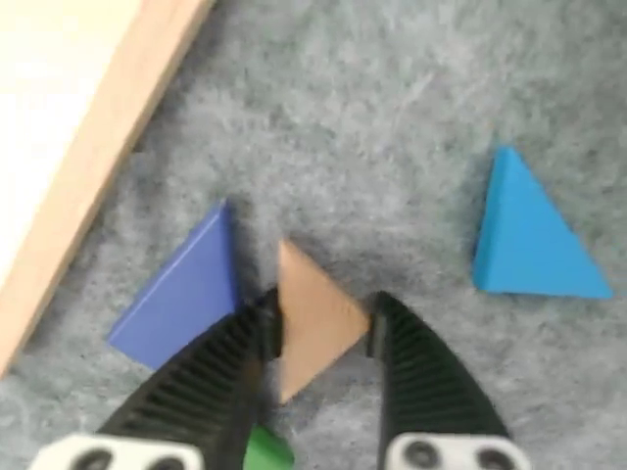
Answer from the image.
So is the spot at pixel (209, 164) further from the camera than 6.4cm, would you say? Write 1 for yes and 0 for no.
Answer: 1
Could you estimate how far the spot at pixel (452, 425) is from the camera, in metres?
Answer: 0.080m
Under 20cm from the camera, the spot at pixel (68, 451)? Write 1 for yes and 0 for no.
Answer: 1
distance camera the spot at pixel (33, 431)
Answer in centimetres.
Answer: 13.3cm
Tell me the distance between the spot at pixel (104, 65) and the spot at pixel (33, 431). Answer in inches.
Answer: 4.3in
